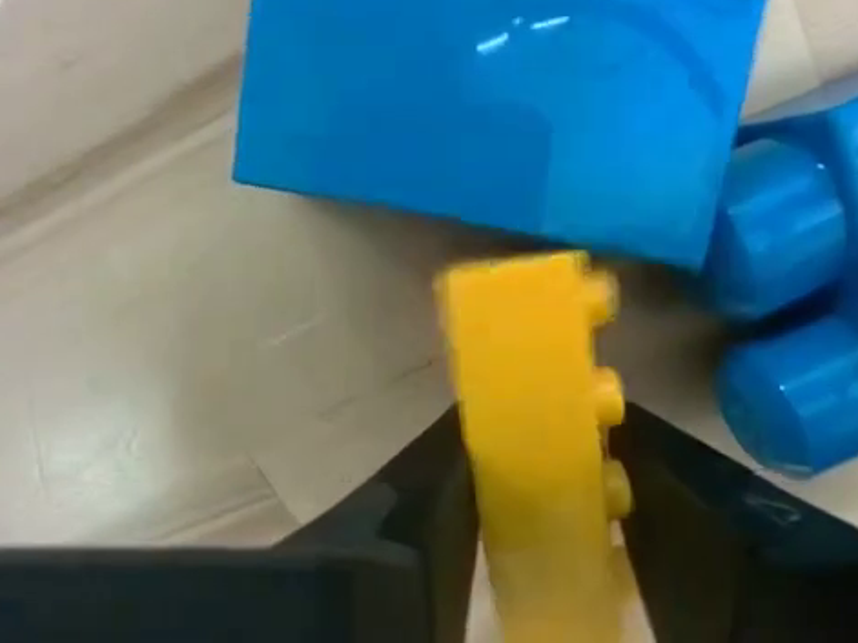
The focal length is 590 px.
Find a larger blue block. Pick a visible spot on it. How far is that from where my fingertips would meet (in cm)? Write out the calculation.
Where the fingertips would meet: pixel (550, 423), depth ≈ 11.0 cm
Larger blue block: pixel (512, 108), depth ≈ 7.3 cm
Forward = object depth - fingertip depth = 7.3 - 11.0 = -3.7 cm
Right of the fingertips ≈ -0.8 cm
Down from the fingertips ≈ -4.5 cm
Straight-line distance = sqrt(forward^2 + right^2 + down^2) = sqrt((-3.7)^2 + (-0.8)^2 + (-4.5)^2) = 5.9 cm
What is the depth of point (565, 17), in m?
0.072
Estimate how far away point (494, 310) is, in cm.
8.2
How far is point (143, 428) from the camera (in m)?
0.106
